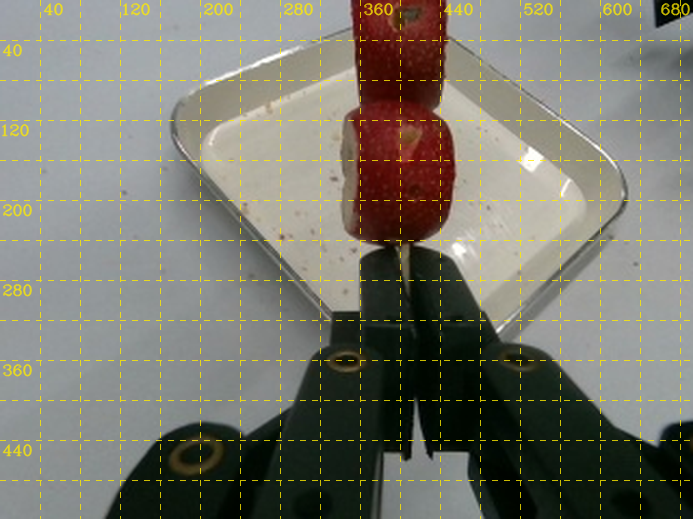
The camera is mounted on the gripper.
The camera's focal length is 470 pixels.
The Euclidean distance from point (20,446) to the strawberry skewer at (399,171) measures 129 millimetres.
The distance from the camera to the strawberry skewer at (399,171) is 85 millimetres.
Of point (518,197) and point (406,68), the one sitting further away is point (518,197).
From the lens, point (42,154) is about 185 millimetres away.
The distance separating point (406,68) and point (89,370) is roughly 127 millimetres.
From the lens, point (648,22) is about 320 millimetres away.
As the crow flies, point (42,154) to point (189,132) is 58 millimetres.
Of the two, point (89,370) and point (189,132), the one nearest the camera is point (89,370).
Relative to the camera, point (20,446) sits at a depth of 130 millimetres.
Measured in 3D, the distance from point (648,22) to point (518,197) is 223 millimetres.
